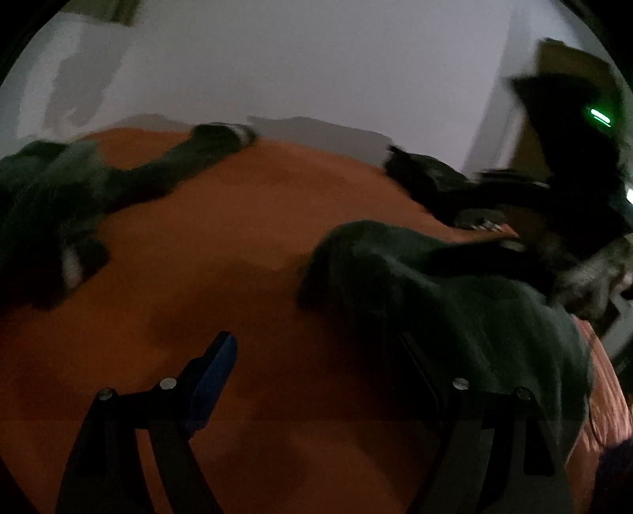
- closer: the spot at pixel (x=305, y=308) or the spot at pixel (x=359, y=106): The spot at pixel (x=305, y=308)
- the spot at pixel (x=415, y=144) depth estimate: 82.6 centimetres
- the spot at pixel (x=486, y=166) depth: 92.0 centimetres
